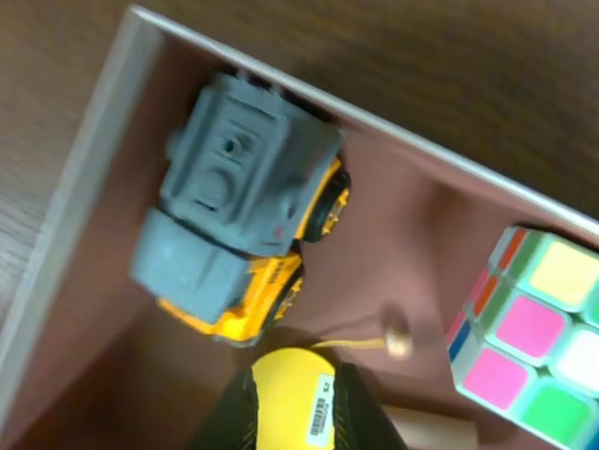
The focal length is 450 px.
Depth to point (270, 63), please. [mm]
210 mm

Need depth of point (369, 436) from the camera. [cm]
6.5 cm

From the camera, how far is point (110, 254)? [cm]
16.9 cm

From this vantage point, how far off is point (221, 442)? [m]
0.065 m

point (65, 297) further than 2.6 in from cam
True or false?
True

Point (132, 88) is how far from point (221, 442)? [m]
0.107 m

